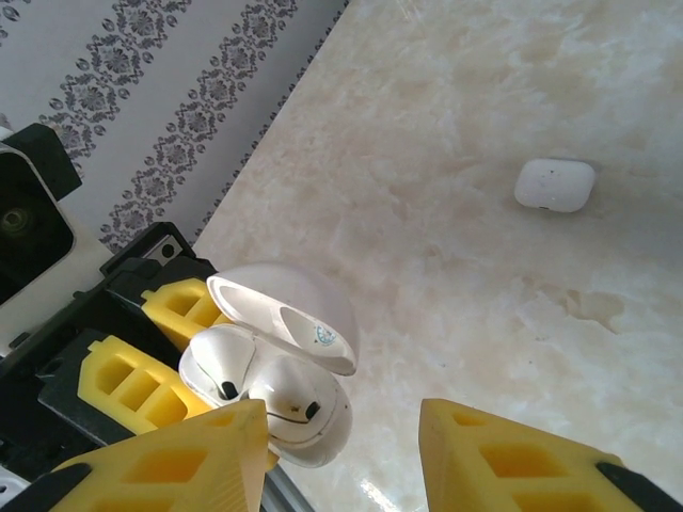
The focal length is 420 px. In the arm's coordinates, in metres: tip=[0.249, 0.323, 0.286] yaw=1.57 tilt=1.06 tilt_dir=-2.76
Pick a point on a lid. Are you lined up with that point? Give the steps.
Lid: pixel (283, 301)
Going straight down, the gripper lands at: (349, 420)
Gap right in the image ≈ -0.007 m
Gap up in the image ≈ 0.025 m
Image right, in the arm's axes = (cos(yaw), sin(yaw)) = (cos(1.57), sin(1.57)) = (0.001, 1.000)
Image up, in the arm's axes = (-sin(yaw), cos(yaw)) = (-1.000, 0.001)
Move = gap right × image right + gap up × image up = -0.007 × (0.001, 1.000) + 0.025 × (-1.000, 0.001) = (-0.025, -0.007) m
Goal = tip + move = (0.249, 0.323) + (-0.025, -0.007) = (0.224, 0.316) m
Distance to move = √((-0.025)² + (-0.007)²) = 0.026 m
Lined up (within 0.02 m)? 0.026 ≥ 0.02, so no
